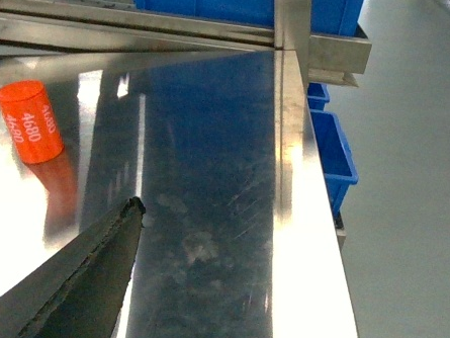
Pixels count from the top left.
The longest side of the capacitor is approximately nine centimetres.
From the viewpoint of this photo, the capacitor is forty-three centimetres away.
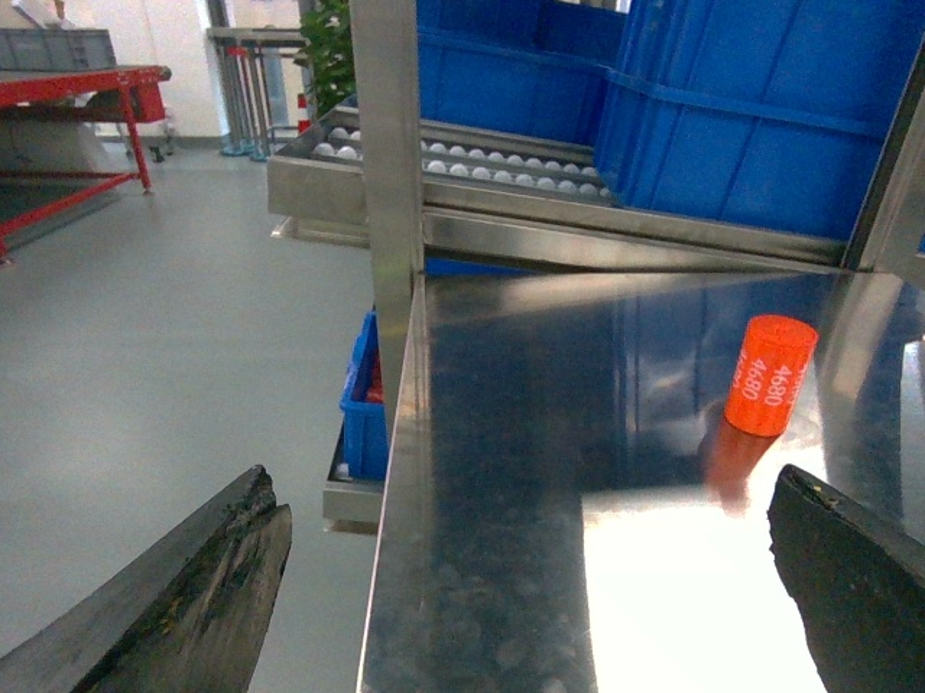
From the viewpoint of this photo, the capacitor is forty-three centimetres away.
